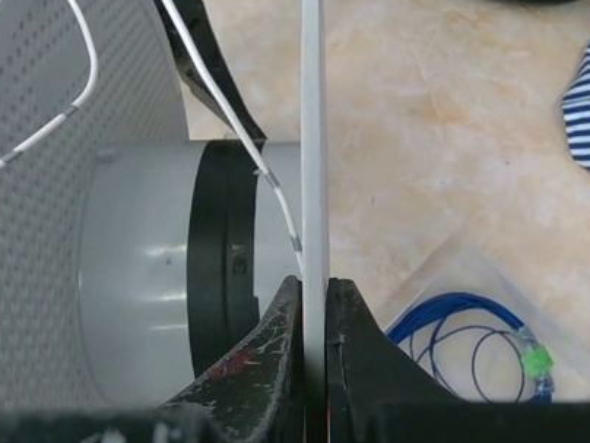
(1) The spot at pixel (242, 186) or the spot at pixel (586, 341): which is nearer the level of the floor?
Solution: the spot at pixel (586, 341)
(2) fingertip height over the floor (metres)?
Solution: ~0.332 m
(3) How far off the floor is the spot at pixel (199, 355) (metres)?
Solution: ~0.319 m
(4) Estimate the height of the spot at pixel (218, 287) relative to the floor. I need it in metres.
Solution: ~0.326 m
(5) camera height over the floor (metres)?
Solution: ~0.480 m
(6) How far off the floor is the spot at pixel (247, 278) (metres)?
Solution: ~0.325 m
